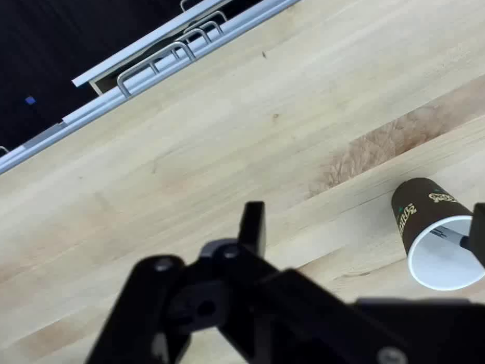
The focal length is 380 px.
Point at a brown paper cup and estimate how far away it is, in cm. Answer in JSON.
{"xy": [421, 210], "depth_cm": 38.2}
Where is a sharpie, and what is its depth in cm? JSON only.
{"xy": [451, 236], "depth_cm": 39.2}
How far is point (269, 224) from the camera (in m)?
0.468
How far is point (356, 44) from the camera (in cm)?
37.8
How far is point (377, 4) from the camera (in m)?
0.363
